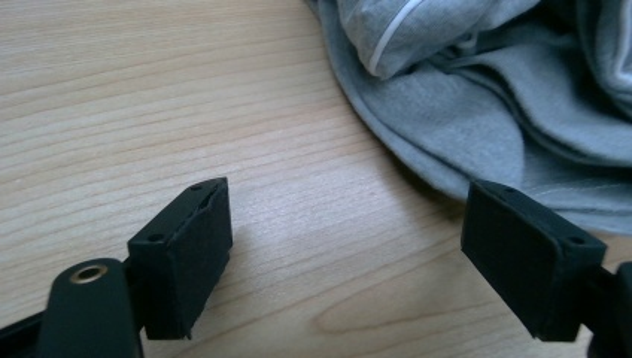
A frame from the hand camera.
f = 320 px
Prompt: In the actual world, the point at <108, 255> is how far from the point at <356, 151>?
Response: Approx. 9.2cm

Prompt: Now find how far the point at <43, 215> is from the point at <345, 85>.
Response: Approx. 11.9cm

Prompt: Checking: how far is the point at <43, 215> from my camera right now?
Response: Approx. 10.7cm

